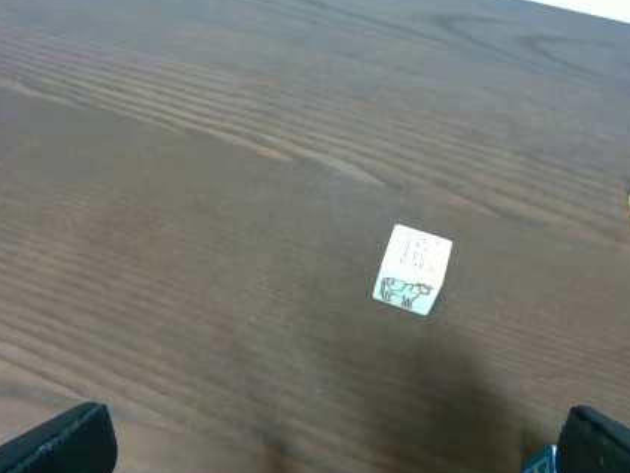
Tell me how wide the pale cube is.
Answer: 3.0 centimetres
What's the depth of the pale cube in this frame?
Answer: 23.2 centimetres
